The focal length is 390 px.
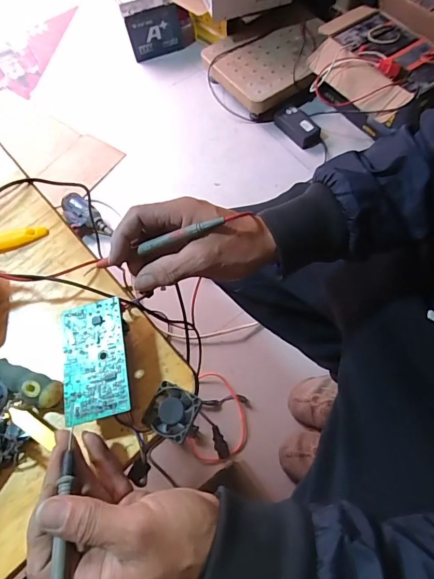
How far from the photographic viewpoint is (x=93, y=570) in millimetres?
270

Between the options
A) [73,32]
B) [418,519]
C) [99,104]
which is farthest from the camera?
[73,32]

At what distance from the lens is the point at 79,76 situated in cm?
130.5

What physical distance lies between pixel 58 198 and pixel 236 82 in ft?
2.070

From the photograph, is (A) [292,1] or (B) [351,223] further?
(A) [292,1]

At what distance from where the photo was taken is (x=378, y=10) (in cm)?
102.6

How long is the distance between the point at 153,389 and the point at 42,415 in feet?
0.329

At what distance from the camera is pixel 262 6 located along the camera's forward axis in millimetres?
1086

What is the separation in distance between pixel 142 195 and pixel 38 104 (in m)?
0.529

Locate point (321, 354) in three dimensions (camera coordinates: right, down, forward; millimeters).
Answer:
(182, 109, 684)

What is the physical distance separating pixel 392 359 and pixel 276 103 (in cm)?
94.2

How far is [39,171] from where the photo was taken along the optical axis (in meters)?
1.192

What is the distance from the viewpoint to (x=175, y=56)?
1.288 metres

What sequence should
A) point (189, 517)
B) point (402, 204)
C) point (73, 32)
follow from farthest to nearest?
1. point (73, 32)
2. point (402, 204)
3. point (189, 517)

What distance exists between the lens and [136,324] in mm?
389

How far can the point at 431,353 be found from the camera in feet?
1.386

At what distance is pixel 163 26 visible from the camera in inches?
48.65

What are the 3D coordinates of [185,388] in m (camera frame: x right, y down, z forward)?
(-0.027, 0.086, 0.361)

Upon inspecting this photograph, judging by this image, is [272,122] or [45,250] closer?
[45,250]

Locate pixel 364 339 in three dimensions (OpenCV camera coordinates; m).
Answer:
(0.170, 0.054, 0.449)

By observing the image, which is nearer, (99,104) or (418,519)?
(418,519)

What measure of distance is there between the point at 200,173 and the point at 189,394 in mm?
885
